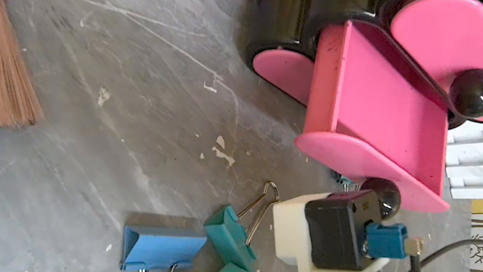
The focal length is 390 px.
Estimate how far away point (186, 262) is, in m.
0.27
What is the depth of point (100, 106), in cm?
23.7
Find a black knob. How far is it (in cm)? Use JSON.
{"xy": [473, 90], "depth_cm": 25.1}
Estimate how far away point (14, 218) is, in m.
0.20
